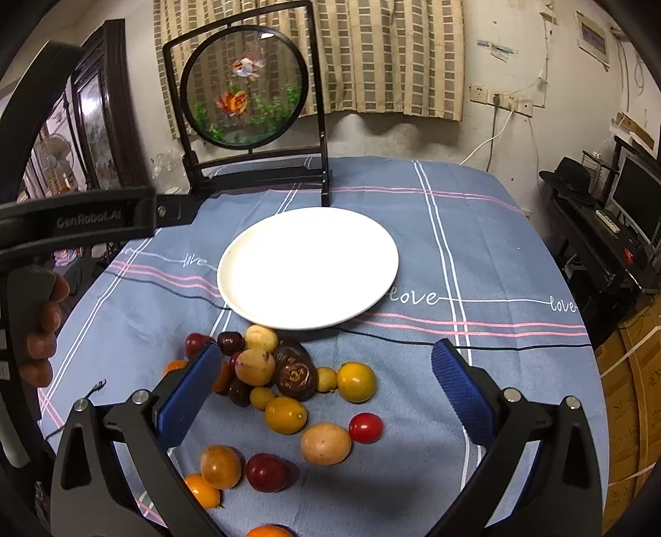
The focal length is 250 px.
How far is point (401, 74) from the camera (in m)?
0.764
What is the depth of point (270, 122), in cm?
47.1
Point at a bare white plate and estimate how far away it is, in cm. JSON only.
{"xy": [248, 248], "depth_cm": 40.4}
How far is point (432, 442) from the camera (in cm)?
18.5
